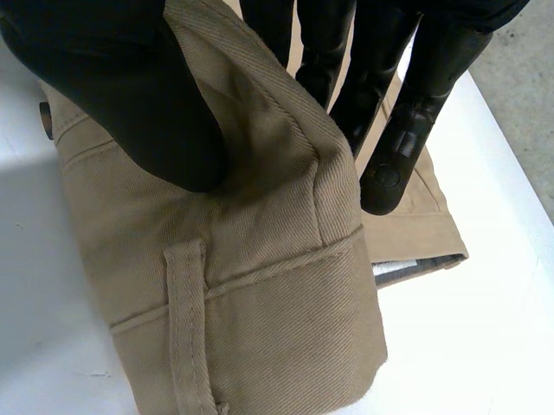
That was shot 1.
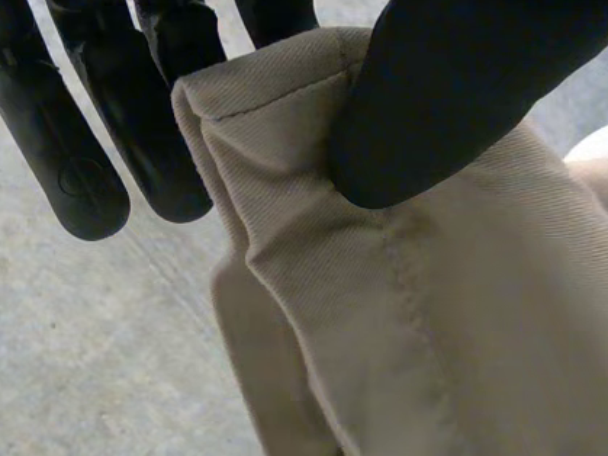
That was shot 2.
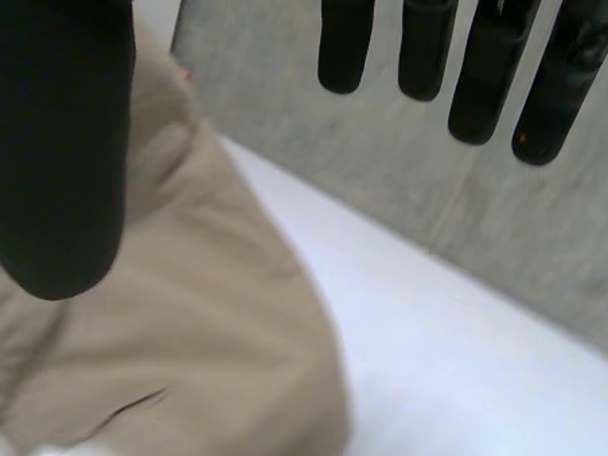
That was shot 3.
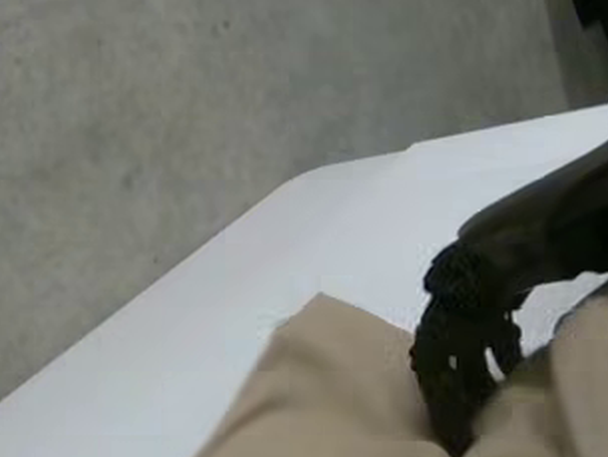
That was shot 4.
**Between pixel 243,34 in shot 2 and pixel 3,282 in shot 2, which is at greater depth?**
My answer is pixel 243,34 in shot 2.

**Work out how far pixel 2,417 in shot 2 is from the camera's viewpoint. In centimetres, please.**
It's roughly 55.9 centimeters from the lens.

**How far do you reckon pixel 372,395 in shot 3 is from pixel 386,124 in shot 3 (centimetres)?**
My estimate is 44.6 centimeters.

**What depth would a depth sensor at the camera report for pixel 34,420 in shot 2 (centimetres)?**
The depth is 57.0 centimeters.

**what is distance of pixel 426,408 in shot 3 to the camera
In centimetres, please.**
Depth: 40.8 centimeters.

